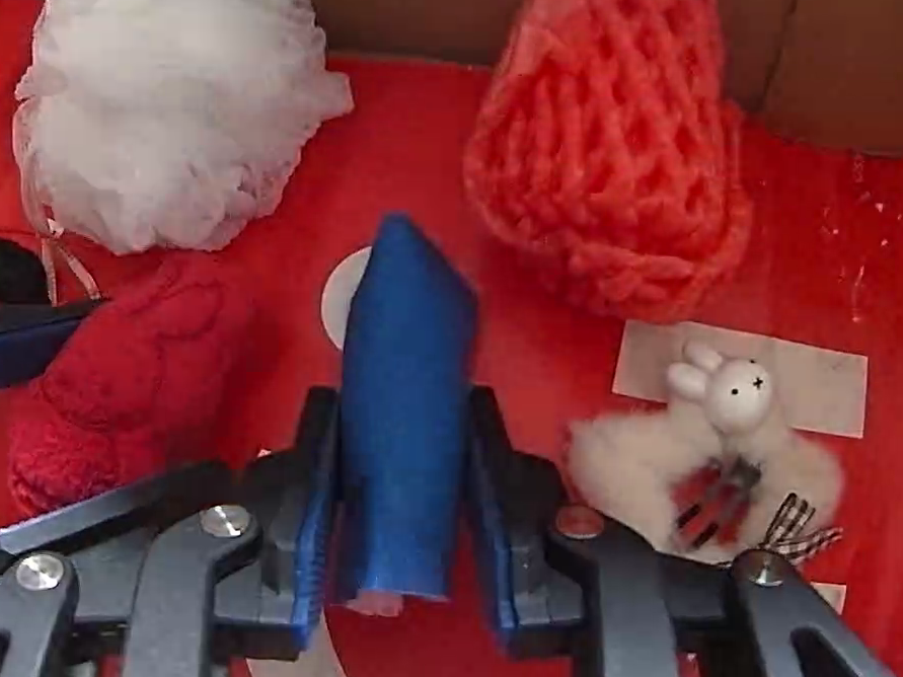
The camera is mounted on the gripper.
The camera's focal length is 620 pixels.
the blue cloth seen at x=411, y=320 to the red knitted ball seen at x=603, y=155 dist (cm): 4.6
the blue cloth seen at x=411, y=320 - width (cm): 2.2
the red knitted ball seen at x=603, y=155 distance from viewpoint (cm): 10.5
